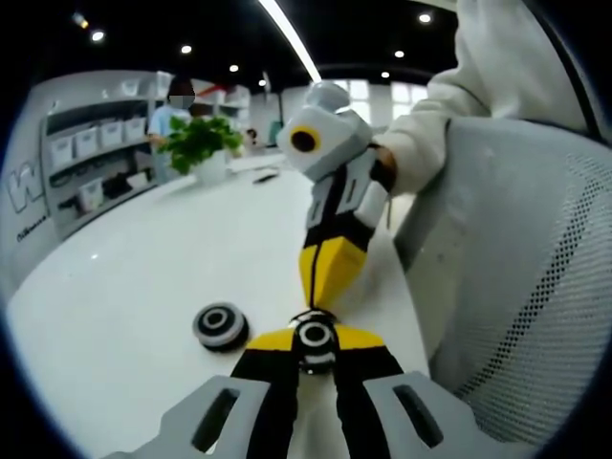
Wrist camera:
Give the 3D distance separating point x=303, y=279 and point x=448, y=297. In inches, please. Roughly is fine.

5 in

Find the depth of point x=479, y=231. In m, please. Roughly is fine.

0.14 m

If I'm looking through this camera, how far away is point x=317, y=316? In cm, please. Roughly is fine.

13 cm

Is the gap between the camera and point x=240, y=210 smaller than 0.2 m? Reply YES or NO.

NO

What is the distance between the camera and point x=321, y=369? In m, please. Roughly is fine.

0.11 m

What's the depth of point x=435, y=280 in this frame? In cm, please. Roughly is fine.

18 cm

